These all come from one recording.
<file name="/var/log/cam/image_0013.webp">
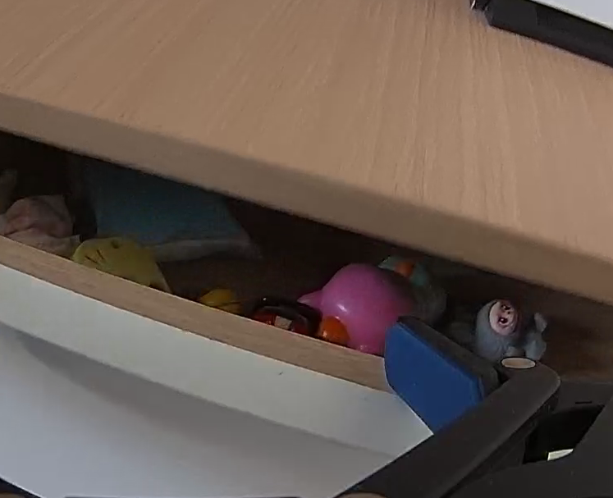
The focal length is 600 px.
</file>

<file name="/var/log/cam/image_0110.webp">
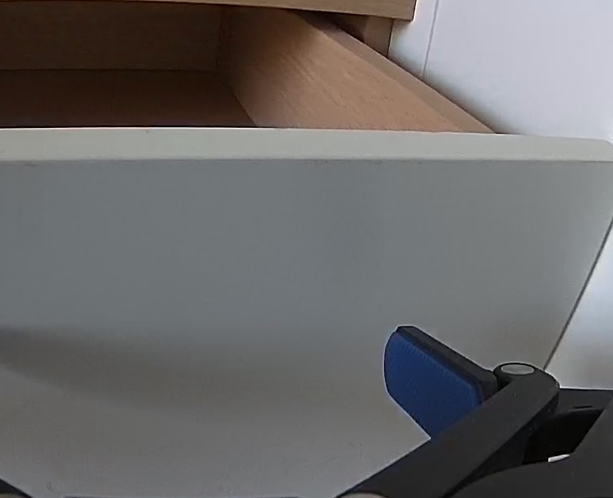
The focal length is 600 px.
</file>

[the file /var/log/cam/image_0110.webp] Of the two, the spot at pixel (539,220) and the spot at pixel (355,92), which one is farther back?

the spot at pixel (355,92)

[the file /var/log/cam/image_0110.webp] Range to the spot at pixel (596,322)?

~8.2 inches

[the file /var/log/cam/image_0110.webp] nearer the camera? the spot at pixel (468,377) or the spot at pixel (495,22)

the spot at pixel (468,377)

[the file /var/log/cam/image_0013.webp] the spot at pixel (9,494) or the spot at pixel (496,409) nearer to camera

the spot at pixel (9,494)

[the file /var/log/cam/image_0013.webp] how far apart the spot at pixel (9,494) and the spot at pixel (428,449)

~2.0 inches

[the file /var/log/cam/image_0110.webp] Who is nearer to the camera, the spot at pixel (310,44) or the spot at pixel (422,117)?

the spot at pixel (422,117)

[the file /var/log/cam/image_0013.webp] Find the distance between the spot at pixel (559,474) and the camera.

~2.6 inches

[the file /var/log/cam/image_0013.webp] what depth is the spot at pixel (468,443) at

~3.0 inches

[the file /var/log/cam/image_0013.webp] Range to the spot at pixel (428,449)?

~2.9 inches

